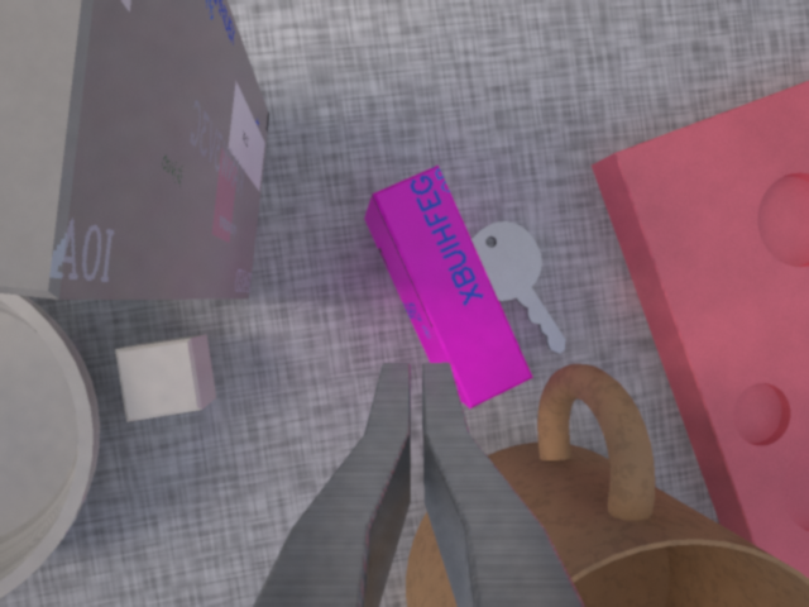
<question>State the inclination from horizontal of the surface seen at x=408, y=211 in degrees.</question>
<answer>Approximately 0°</answer>
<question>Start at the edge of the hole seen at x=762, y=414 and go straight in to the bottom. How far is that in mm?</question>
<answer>Approximately 4 mm</answer>
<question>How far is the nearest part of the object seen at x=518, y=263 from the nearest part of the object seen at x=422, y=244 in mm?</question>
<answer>Approximately 5 mm</answer>
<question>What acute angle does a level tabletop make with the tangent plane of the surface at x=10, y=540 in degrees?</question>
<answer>Approximately 56°</answer>
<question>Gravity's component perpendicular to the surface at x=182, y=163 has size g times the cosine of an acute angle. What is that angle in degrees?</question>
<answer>Approximately 90°</answer>
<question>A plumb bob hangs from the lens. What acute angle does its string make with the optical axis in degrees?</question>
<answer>Approximately 7°</answer>
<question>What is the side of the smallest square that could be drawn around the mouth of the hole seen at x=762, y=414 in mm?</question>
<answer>Approximately 22 mm</answer>
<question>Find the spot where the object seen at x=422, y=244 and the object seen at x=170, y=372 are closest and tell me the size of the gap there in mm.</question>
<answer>Approximately 64 mm</answer>
